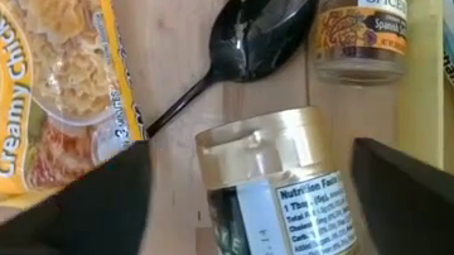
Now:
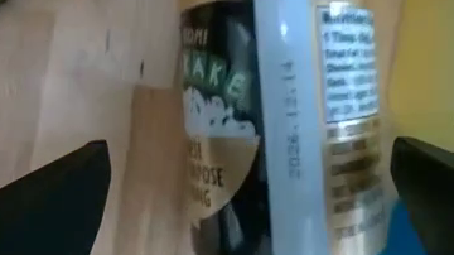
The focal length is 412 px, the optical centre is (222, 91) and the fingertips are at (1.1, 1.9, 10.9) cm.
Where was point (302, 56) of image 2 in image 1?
[270, 224]
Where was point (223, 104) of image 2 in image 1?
out of view
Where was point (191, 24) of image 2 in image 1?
[210, 201]
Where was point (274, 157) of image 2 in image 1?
out of view
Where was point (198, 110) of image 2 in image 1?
out of view
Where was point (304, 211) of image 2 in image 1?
out of view
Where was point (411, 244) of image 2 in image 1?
out of view
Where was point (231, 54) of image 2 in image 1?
[231, 225]
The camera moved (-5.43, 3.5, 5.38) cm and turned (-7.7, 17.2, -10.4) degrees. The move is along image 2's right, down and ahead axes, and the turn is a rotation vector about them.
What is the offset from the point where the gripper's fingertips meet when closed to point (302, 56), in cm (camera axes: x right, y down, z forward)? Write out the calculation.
Same point in image 1: (270, 224)
Lens distortion: small
Corrected for the turn = (270, 224) rotated by (7.7, -17.2, 10.4) degrees = (127, 162)
Shift in x = 127 - 302 = -175 px
Pixels from centre = 127 - 222 = -95 px
Depth = (focal length · move right - pixels from centre · move ahead) / shift = (412 · (-5.43) - (-95) · 5.38) / (-175) = (-2237.16 - (-511.1)) / (-175) = -1726.06 / (-175) = 9.9 cm
Right of the camera = (x - centre x) · depth / focal length = (302 - 222) · 9.9 / 412 = 1.9 cm
Down from the camera = (y - centre y) · depth / focal length = (56 - 91) · 9.9 / 412 = -0.8 cm
Offset = (right, down, depth) - fingertips = (1.9, -0.8, 9.9) - (1.1, 1.9, 10.9) = (0.8, -2.7, -1.0) cm
Between the fingers? no
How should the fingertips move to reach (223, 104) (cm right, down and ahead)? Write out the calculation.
Same point in image 1: out of view, so can't triangulate
Depth ≈ 10.4 cm
Right of the camera = (x - centre x) · depth / focal length = (223 - 222) · 10.4 / 412 = 0.0 cm
Down from the camera = (y - centre y) · depth / focal length = (104 - 91) · 10.4 / 412 = 0.3 cm
Offset = (right, down, depth) - fingertips = (0.0, 0.3, 10.4) - (1.1, 1.9, 10.9) = (-1.1, -1.6, -0.5) cm
Between the fingers? maybe
